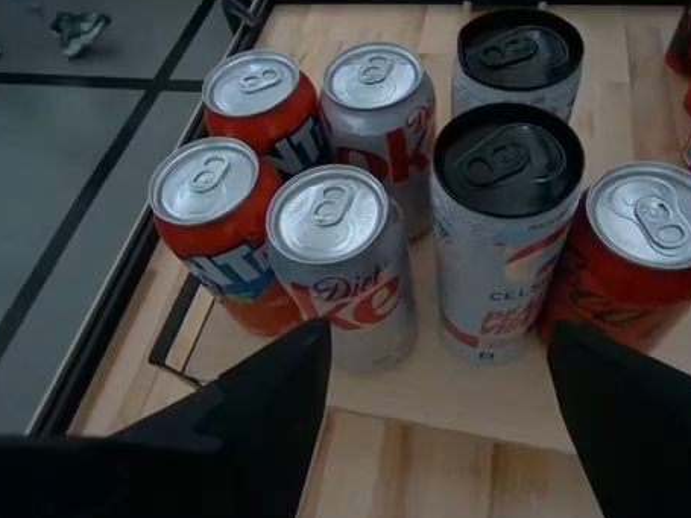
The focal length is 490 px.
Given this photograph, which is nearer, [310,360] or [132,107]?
[310,360]

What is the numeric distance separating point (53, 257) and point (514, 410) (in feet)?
5.843

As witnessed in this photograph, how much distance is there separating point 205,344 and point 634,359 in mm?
291

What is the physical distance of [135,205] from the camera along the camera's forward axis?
1.764m

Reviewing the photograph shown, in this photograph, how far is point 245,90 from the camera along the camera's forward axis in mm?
269

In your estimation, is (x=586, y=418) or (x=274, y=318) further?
(x=274, y=318)

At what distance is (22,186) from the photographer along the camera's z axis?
1.927m

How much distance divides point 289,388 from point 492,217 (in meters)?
0.107

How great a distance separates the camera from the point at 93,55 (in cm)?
230.3

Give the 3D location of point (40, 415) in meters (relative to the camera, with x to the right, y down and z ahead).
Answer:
(-0.273, 0.141, 0.472)

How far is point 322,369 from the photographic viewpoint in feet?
0.322

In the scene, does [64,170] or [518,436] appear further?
[64,170]

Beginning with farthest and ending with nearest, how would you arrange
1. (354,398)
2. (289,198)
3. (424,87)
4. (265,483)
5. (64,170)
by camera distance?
(64,170) → (354,398) → (424,87) → (289,198) → (265,483)

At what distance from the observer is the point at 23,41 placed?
8.041 ft

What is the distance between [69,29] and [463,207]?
276.0 cm

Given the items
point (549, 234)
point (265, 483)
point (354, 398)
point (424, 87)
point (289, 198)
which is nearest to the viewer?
point (265, 483)

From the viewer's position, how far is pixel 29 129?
2.095 metres

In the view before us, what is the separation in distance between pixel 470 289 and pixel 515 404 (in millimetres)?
104

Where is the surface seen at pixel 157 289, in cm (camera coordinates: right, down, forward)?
(-19.6, 3.2, 54.0)

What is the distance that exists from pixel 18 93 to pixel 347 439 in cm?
244.4

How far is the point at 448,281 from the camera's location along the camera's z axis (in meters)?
0.219

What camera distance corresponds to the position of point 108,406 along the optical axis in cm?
48.1

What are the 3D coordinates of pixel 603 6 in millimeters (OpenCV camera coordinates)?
(366, -359, 655)
